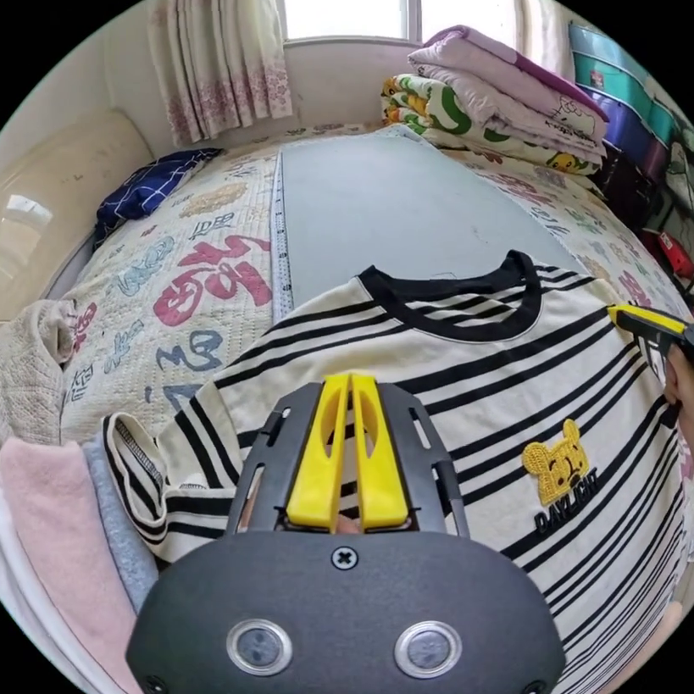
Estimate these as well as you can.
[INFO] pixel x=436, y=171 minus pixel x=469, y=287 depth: 0.234m
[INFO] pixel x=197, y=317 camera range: 0.271m
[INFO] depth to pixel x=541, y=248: 0.299m
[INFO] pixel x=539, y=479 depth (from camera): 0.134m
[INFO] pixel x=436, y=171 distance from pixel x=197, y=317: 0.595m
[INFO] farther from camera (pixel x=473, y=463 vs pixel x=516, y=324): pixel x=516, y=324
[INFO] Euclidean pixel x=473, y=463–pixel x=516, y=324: 0.150m
